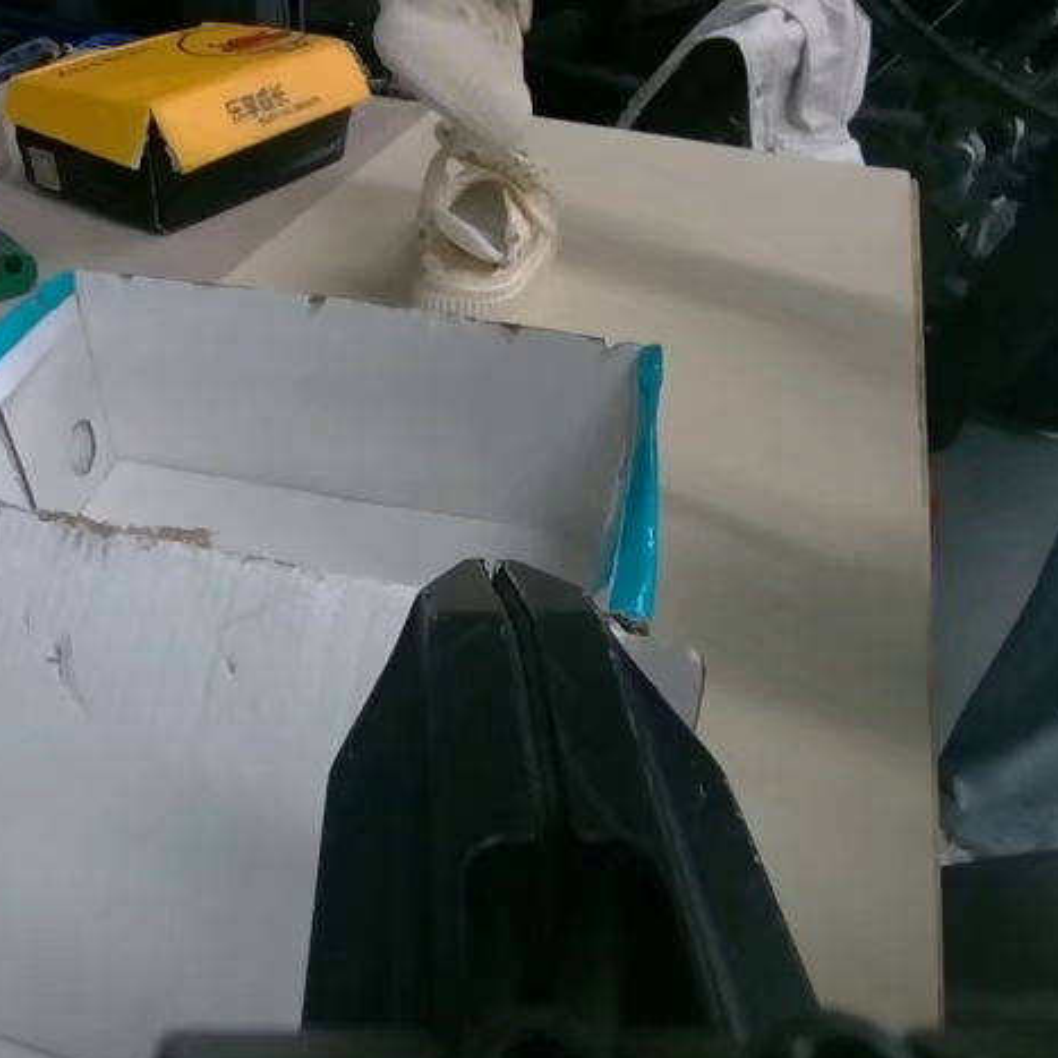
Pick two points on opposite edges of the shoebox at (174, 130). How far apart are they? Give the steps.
Physical size ≈ 24.0 cm
Edge pixels: (22, 169), (365, 83)
Size in the image = √((365 − 22)² + (169 − 83)²) = 354 px
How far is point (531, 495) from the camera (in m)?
0.33
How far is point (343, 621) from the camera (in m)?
0.20
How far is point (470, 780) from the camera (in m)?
0.06
